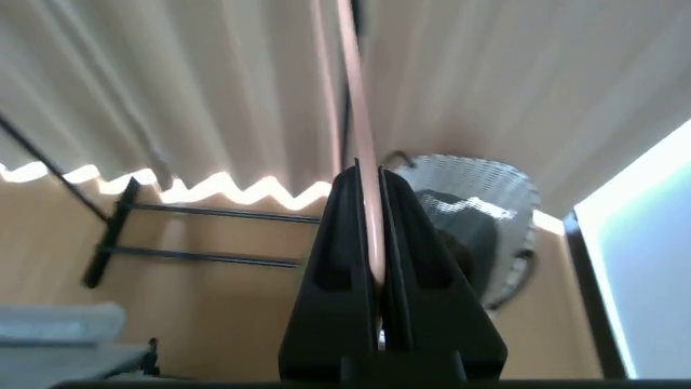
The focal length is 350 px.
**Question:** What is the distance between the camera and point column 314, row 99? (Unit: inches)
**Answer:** About 35.8 in.

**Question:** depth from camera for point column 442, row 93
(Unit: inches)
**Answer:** It's about 34.4 in away.

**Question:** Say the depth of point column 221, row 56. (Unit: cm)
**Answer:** Maybe 78.3 cm.

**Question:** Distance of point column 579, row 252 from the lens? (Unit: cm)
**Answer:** About 112.6 cm from the camera.

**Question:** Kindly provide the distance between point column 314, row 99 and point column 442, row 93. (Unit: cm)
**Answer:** About 32.1 cm, straight-line.

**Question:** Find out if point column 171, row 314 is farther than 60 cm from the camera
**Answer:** yep

